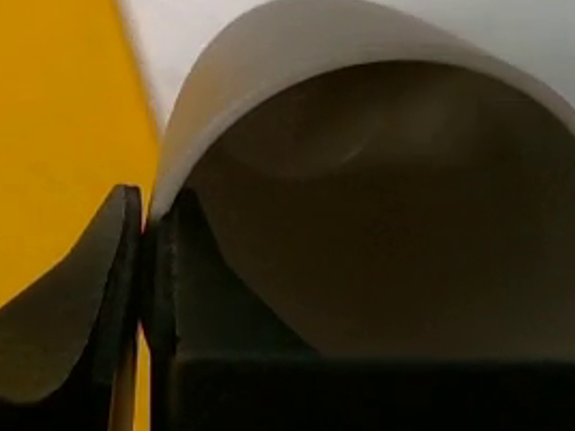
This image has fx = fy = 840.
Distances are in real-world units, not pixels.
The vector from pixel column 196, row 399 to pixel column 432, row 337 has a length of fourteen centimetres.
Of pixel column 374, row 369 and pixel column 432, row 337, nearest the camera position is pixel column 374, row 369.
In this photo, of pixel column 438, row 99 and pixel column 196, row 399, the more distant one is pixel column 438, row 99.
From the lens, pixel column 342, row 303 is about eighteen centimetres away.
